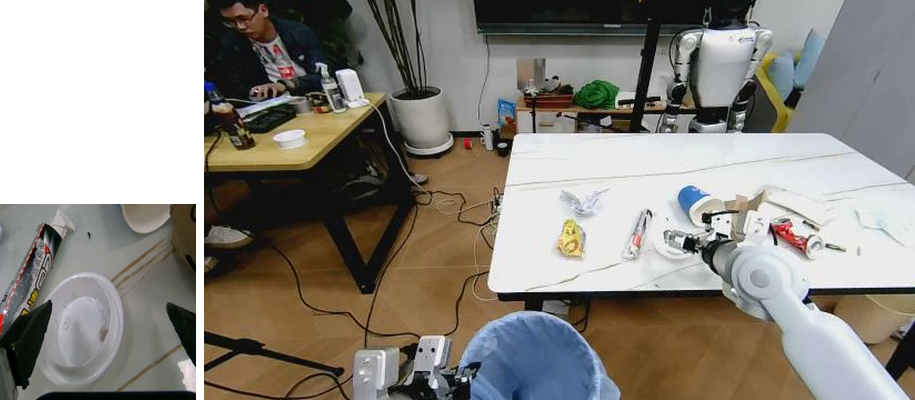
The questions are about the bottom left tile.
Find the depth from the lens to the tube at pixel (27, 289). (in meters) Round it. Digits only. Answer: 0.16
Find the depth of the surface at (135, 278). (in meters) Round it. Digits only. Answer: 0.16
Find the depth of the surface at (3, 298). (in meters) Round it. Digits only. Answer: 0.15
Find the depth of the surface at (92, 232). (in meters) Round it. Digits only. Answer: 0.21
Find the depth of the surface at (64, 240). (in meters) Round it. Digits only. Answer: 0.22
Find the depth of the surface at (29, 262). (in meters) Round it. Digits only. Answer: 0.17
